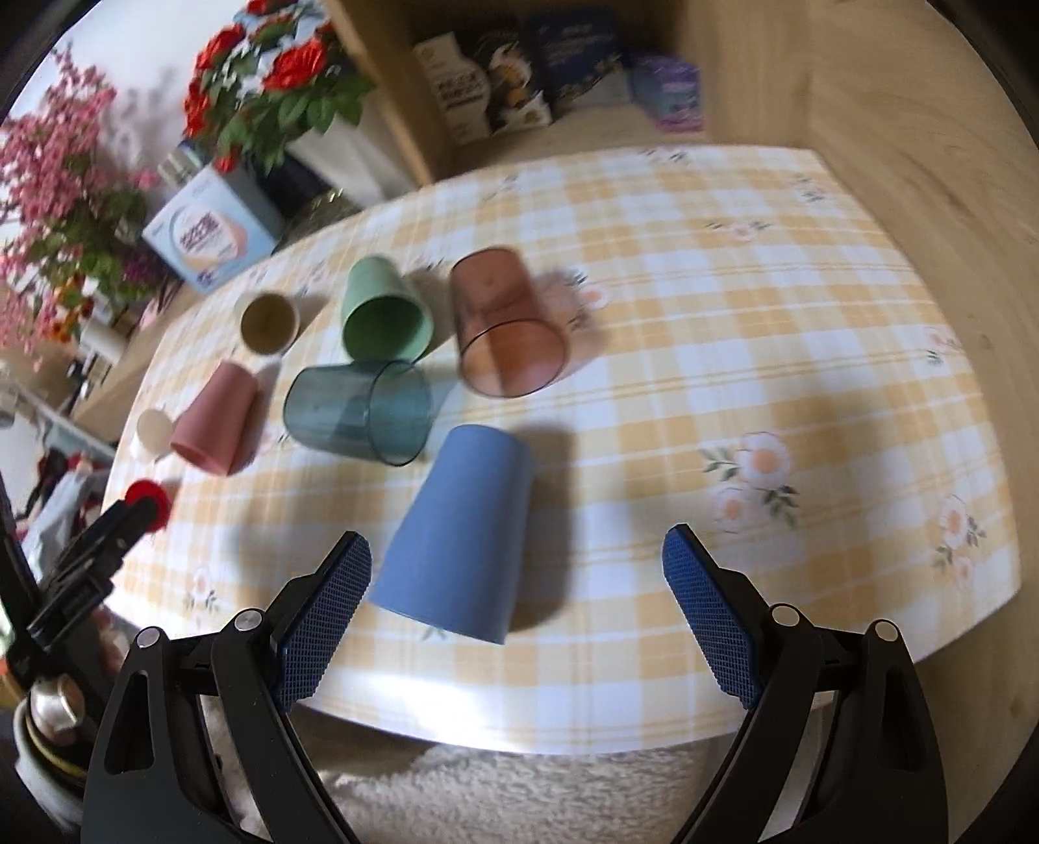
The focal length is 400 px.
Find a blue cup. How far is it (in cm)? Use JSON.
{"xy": [449, 572], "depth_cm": 16.8}
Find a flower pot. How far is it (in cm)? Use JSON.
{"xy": [358, 160], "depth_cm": 42.5}
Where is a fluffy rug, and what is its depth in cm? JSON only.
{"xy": [376, 763], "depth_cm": 30.4}
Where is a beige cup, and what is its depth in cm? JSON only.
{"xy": [265, 315], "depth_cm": 36.7}
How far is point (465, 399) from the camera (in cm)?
28.6
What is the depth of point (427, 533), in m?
0.179
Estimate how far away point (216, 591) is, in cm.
27.3
